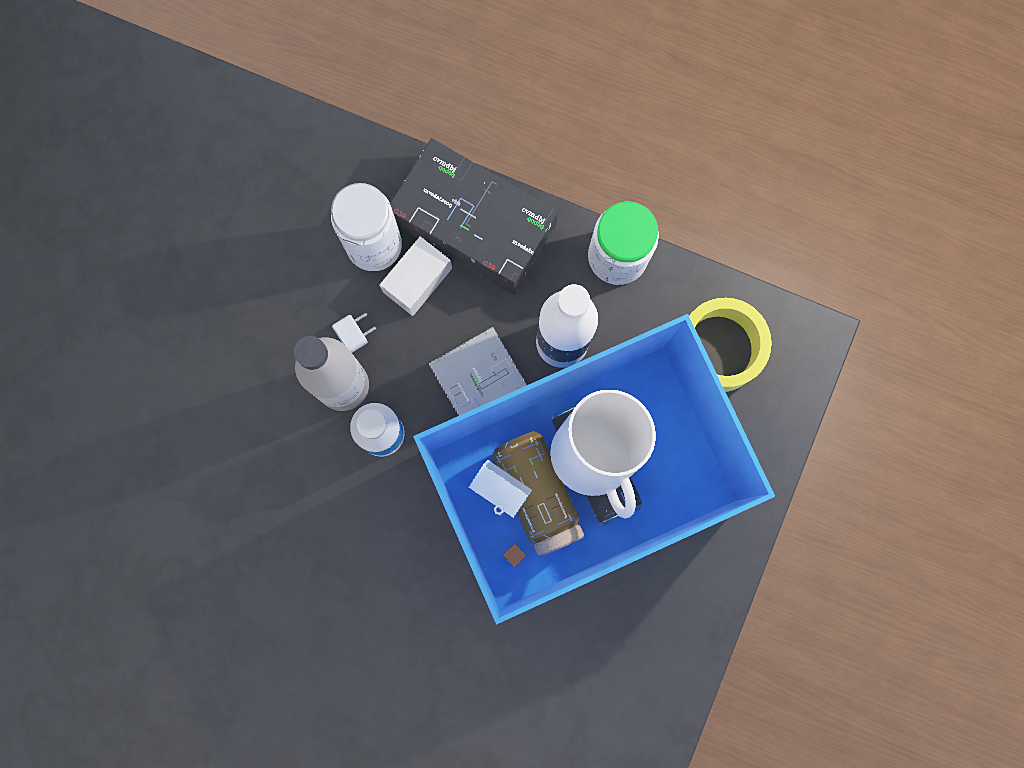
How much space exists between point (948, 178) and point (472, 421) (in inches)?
52.90

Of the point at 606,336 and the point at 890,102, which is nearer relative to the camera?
the point at 606,336

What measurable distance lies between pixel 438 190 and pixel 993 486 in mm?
1289

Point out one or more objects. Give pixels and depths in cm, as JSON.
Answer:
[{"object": "bottle", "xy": [330, 372], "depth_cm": 117.0}]

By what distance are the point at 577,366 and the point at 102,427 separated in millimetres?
555

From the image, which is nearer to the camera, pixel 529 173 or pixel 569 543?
pixel 569 543

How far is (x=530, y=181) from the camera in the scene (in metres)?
2.175

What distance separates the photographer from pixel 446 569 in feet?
4.322

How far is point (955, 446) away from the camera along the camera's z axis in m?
2.114

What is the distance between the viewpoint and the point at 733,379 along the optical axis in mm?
1300

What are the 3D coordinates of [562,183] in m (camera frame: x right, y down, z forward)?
(0.093, -0.368, 2.175)

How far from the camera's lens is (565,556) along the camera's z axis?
131.7 centimetres

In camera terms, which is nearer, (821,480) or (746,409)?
(746,409)

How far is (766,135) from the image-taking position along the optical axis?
219.0cm

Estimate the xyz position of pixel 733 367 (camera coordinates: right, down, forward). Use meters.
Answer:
(0.253, -0.019, 1.351)

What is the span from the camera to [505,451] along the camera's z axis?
50.21 inches

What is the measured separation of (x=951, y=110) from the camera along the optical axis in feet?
7.217

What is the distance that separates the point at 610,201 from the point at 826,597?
2.644 feet
